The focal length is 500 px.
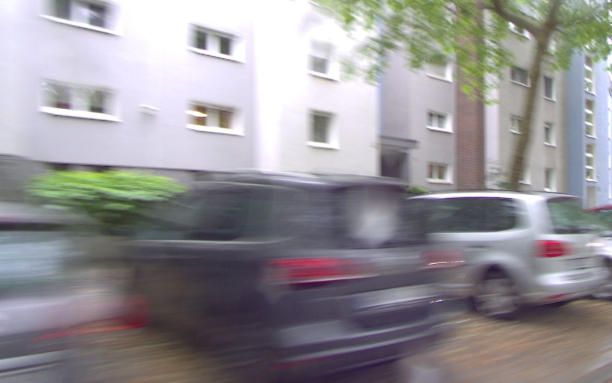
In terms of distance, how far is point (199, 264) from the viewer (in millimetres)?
4465

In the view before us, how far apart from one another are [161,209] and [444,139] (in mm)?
23314

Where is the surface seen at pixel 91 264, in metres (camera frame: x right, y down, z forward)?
(-1.16, 0.39, 2.84)

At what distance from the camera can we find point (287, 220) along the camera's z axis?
3.55 metres

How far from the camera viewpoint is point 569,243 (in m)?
5.92

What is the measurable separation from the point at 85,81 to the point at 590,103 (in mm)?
29883

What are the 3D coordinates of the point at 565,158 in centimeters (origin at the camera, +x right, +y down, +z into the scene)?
(1647, -204, 3037)

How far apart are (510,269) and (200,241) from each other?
3.98 meters

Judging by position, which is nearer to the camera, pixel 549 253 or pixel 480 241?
pixel 549 253

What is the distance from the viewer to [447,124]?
27.5 meters

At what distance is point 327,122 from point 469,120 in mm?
9930

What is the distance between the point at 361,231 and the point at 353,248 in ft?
0.44

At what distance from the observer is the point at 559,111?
98.6 ft

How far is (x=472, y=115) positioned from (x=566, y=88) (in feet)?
28.5

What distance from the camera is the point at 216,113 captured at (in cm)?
2281

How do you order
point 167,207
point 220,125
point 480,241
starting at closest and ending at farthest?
point 167,207
point 480,241
point 220,125

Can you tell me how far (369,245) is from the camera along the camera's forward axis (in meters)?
3.49

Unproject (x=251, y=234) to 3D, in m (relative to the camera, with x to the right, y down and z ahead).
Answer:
(-0.41, 0.31, 3.87)

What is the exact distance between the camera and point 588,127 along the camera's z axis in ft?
99.0

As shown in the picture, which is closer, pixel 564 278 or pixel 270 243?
pixel 270 243

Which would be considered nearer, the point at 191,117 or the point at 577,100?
the point at 191,117

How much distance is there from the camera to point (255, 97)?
65.9 ft

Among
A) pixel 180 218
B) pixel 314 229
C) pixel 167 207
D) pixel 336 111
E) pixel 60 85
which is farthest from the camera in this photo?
pixel 336 111
